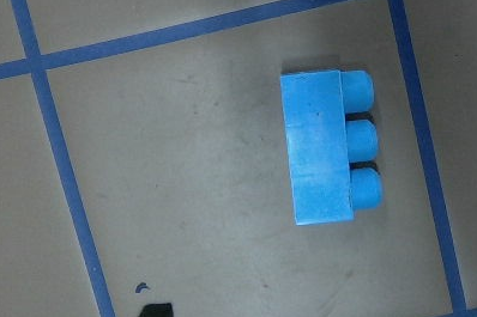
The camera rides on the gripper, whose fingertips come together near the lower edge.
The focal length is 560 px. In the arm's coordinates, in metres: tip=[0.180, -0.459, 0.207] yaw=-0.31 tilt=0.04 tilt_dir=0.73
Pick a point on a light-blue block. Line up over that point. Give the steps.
Light-blue block: at (325, 141)
Spot straight below the gripper: (318, 183)
Error right in the image ≈ 0.005 m
Error up in the image ≈ 0.026 m
Image right, in the arm's axes = (cos(yaw), sin(yaw)) = (cos(-0.31), sin(-0.31)) = (0.952, -0.305)
Image up, in the arm's axes = (-sin(yaw), cos(yaw)) = (0.305, 0.952)
Move = error right × image right + error up × image up = 0.005 × (0.952, -0.305) + 0.026 × (0.305, 0.952) = (0.013, 0.023) m
Goal = tip + move = (0.180, -0.459) + (0.013, 0.023) = (0.193, -0.436) m
Distance to move = √(0.013² + 0.023²) = 0.026 m
Lined up already (within 0.02 m)? 0.026 ≥ 0.02, so no
